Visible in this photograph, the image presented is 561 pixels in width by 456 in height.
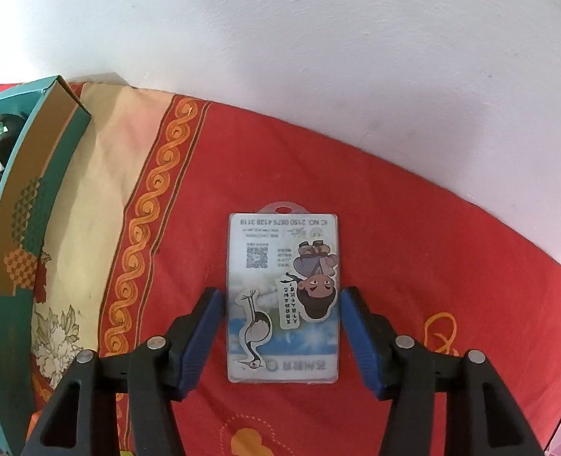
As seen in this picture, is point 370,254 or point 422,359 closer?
point 422,359

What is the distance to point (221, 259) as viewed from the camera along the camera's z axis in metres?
0.12

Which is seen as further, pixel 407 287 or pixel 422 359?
pixel 407 287

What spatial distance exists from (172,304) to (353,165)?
12.2cm

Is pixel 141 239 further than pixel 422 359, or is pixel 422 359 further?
pixel 141 239

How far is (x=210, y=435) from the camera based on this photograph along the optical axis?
104 millimetres

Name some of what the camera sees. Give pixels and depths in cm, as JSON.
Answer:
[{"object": "red cloth", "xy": [429, 247], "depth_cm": 12.4}, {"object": "card", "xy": [283, 301], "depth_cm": 11.5}]

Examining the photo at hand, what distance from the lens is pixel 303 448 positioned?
0.338 ft

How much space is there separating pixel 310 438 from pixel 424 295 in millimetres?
98

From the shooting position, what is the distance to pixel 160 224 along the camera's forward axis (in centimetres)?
13.1

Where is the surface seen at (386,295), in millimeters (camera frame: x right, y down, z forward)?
(53, 33, 118)

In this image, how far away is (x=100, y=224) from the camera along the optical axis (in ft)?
0.42

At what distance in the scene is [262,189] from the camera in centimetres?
13.4

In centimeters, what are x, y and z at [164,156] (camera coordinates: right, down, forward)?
(-7.1, -4.4, 14.2)

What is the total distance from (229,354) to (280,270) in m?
0.05

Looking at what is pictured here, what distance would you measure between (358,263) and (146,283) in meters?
0.11

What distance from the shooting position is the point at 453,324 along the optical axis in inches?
4.40

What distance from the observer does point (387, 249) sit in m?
0.12
